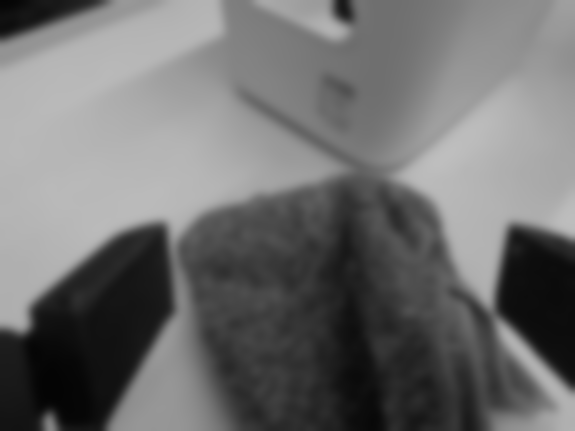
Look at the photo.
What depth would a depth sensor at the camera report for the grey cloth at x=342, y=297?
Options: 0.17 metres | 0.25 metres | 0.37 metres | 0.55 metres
0.17 metres
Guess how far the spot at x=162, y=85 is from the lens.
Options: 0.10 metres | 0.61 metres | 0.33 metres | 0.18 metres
0.33 metres
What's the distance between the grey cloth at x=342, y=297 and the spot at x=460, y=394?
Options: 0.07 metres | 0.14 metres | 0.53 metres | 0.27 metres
0.07 metres
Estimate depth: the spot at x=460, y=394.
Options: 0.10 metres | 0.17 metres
0.10 metres
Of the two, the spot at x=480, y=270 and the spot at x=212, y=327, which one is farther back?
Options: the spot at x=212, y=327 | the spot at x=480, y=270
the spot at x=480, y=270
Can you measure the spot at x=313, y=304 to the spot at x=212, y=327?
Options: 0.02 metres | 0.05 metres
0.05 metres
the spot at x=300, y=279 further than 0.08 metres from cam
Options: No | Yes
Yes
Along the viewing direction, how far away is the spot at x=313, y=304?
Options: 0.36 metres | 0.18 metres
0.18 metres
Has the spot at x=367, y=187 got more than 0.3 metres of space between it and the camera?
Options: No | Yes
No
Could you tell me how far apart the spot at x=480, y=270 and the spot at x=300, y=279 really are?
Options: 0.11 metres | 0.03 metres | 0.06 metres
0.11 metres
